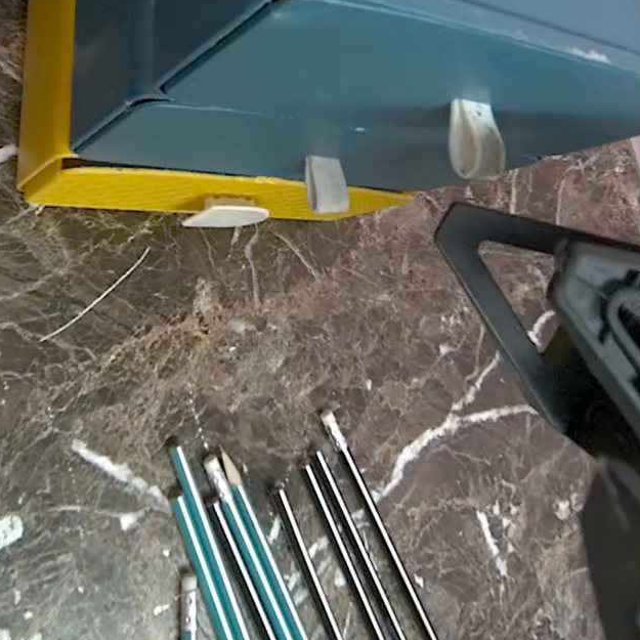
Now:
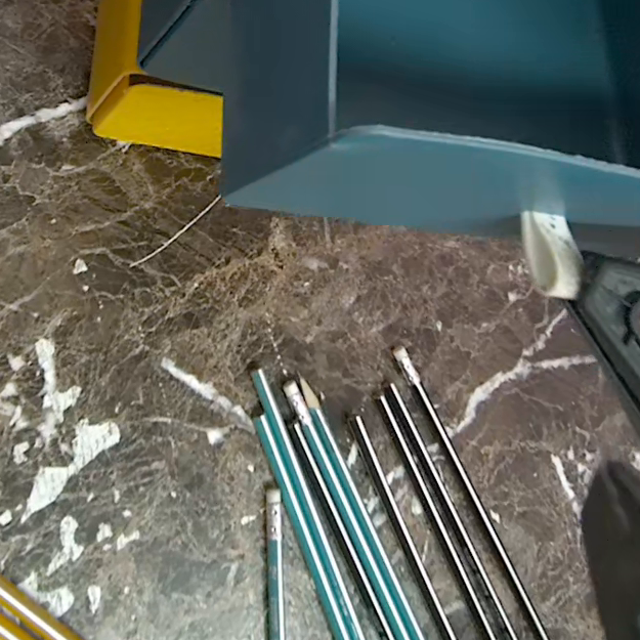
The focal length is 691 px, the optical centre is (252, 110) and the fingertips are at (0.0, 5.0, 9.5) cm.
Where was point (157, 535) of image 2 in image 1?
[61, 635]
